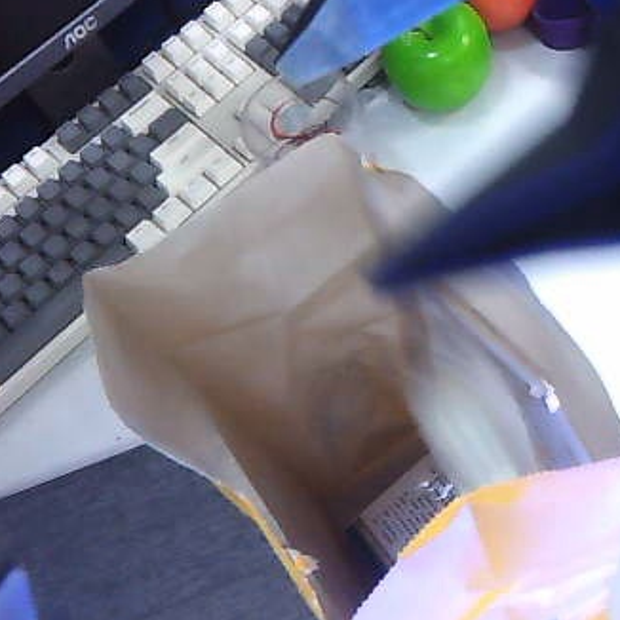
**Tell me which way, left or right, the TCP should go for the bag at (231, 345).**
left

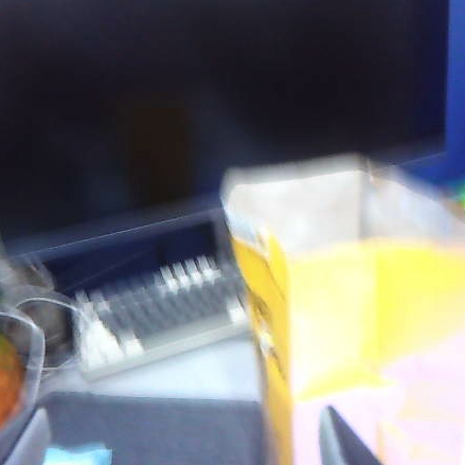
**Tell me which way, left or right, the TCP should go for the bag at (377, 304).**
right

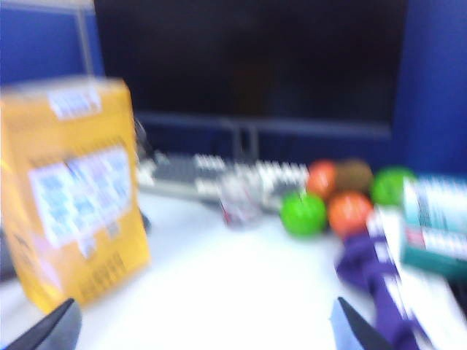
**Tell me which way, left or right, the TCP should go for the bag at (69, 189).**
left

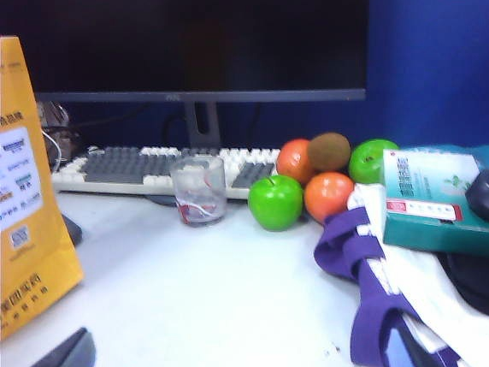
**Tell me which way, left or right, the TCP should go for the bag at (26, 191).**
left

